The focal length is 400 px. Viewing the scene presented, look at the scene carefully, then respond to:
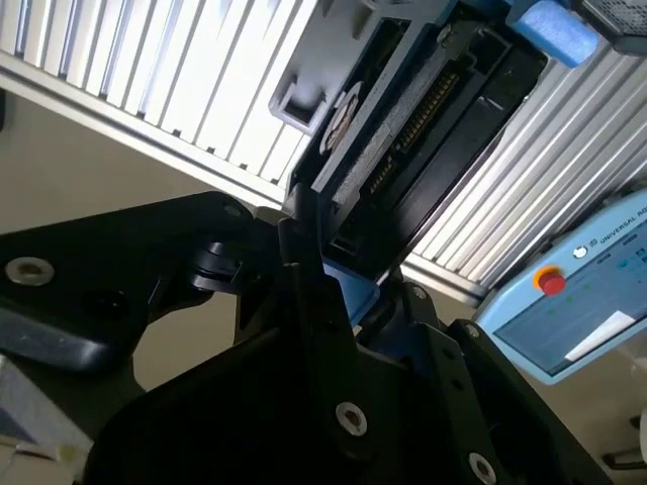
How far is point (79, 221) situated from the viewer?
8.1cm

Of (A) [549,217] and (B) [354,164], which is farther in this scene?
(A) [549,217]

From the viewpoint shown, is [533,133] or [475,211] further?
[475,211]

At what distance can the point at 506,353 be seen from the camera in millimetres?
586

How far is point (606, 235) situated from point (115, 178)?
4.352 feet

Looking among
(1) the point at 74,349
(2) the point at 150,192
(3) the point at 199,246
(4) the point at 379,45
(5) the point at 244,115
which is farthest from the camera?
(2) the point at 150,192

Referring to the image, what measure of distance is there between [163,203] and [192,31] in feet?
1.185

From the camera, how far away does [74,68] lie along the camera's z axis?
0.401m

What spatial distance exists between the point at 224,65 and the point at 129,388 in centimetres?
40.2

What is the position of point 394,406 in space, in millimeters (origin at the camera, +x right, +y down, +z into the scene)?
(14, 33, 79)

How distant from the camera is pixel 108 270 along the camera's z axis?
7.4 centimetres

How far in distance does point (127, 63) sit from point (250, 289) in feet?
1.290

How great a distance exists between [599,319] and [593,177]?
21.8 centimetres

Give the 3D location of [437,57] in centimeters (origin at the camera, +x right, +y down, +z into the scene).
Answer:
(3.5, -5.6, 12.1)

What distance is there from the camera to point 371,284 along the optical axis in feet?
0.424

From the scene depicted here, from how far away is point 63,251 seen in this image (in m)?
0.073

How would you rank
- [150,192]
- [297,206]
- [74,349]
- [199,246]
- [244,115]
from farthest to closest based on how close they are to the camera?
[150,192], [244,115], [297,206], [199,246], [74,349]

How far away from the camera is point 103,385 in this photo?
0.209 ft

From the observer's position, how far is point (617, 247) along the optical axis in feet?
1.638

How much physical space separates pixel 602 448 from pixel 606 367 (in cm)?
71.3

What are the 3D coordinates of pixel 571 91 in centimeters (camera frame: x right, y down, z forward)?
(27.0, -16.3, 43.0)

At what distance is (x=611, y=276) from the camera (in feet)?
1.722

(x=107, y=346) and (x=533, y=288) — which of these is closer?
(x=107, y=346)
